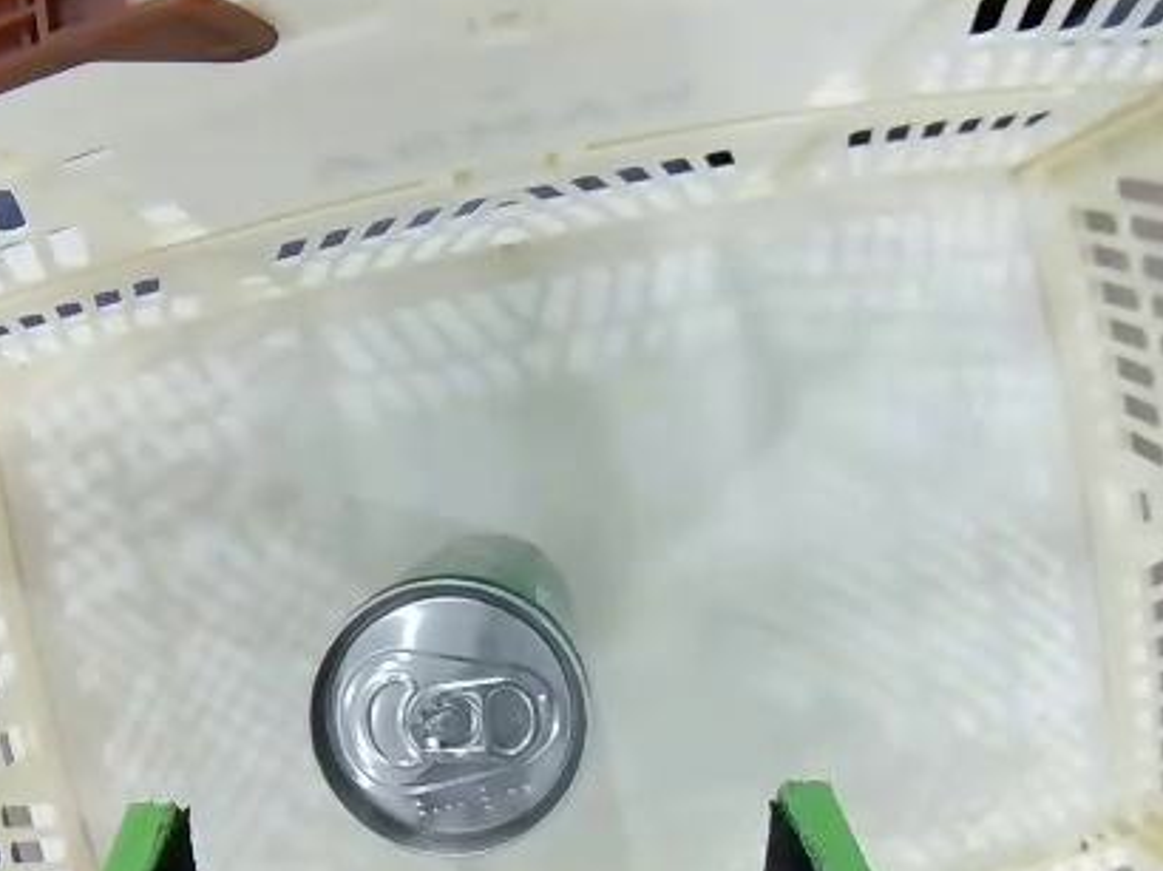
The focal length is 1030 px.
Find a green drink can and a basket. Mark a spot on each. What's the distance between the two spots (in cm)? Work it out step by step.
Green drink can: at (449, 685), depth: about 18.4 cm
Basket: at (860, 248), depth: about 30.2 cm
Gap in the image plane: about 17.2 cm
Depth gap = 30.2 - 18.4 = 11.8 cm
Straight-line distance = sqrt(gap in the image plane^2 + depth gap^2) = sqrt(17.2^2 + 11.8^2) = 20.9 cm
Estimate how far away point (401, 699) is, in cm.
18.5
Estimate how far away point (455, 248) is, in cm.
28.8
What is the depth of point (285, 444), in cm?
31.2
